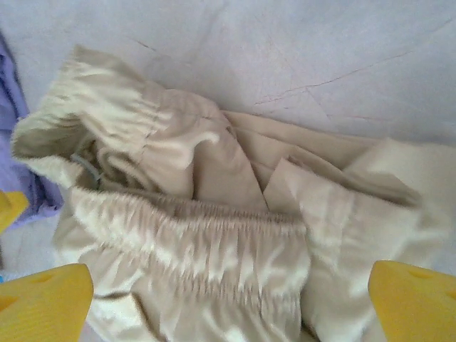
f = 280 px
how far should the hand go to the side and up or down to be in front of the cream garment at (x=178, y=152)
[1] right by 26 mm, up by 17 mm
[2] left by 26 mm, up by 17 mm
[2] left by 26 mm, up by 17 mm

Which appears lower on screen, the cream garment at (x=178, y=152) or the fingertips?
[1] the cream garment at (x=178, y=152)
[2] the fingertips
[2] the fingertips

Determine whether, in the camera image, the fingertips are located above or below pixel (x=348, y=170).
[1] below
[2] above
[1] below

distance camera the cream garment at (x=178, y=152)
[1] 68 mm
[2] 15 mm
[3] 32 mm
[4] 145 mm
[4] 145 mm

